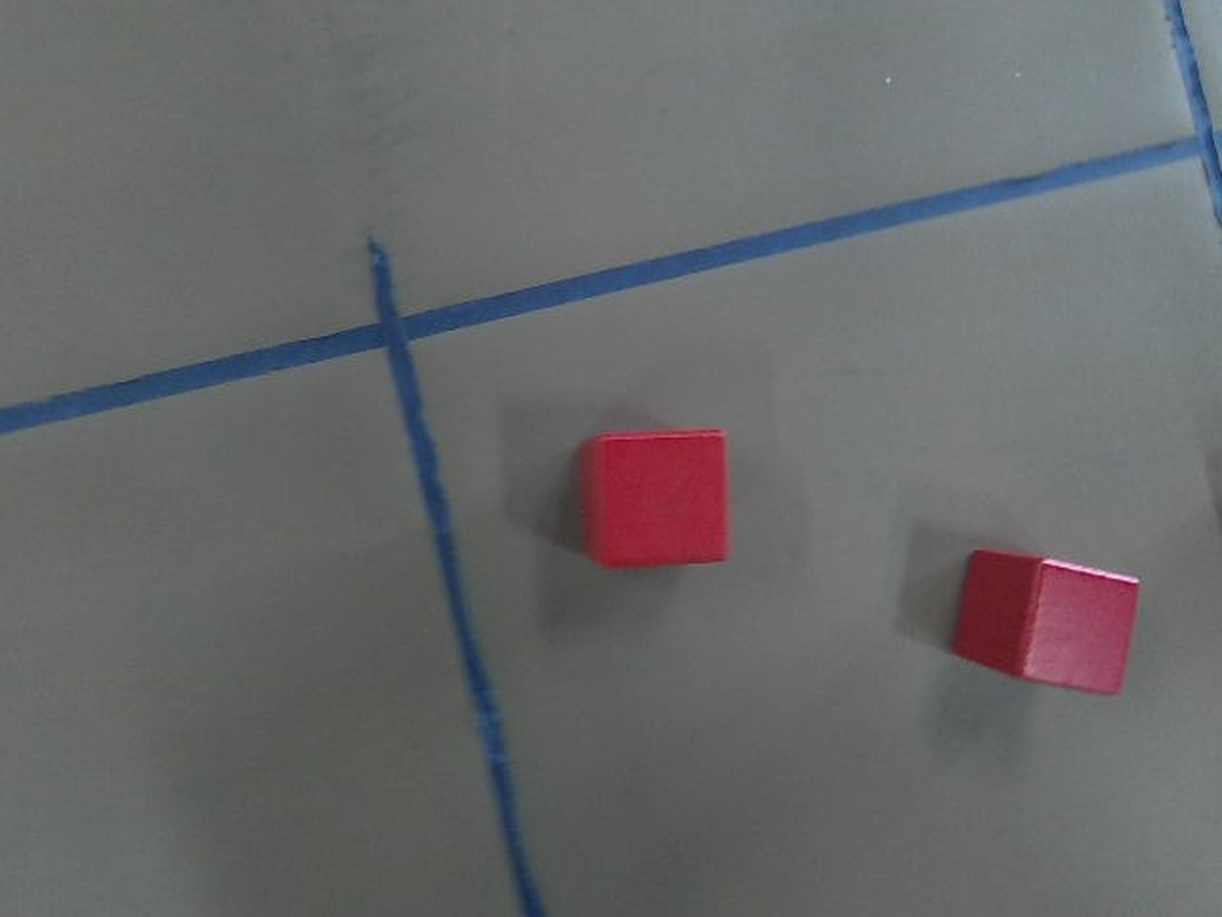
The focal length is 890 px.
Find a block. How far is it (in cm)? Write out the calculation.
Position in the image: (1041, 619)
Opposite edges: (1034, 681), (1058, 559)
Size in pixels = sqrt((1058 - 1034)^2 + (681 - 559)^2) = 124 px
Actual size ≈ 5.1 cm
Distance = focal length * actual size / size in pixels = 890 * 5.1 / 124 = 36.6 cm
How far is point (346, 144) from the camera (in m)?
0.36
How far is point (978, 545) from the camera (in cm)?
40.9
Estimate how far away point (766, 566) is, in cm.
39.0
